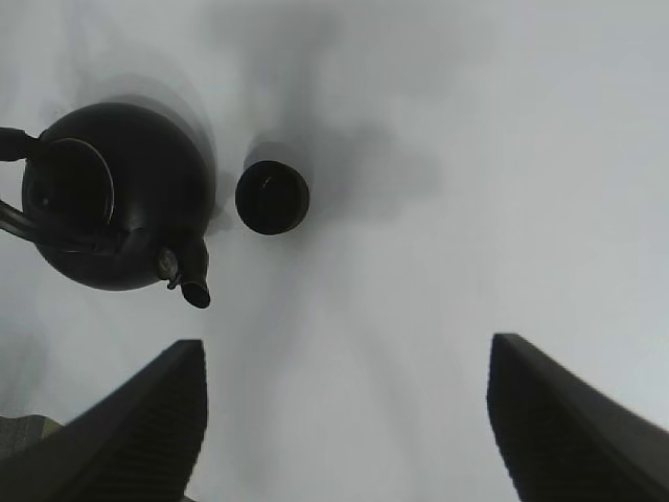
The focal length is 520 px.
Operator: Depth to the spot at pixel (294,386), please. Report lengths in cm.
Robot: 39.3
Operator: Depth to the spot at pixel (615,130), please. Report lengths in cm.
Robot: 32.3
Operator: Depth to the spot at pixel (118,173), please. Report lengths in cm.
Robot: 34.1
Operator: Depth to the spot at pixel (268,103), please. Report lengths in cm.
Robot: 39.8
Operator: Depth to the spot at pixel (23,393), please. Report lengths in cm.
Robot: 47.9
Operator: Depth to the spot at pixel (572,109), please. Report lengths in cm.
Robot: 33.1
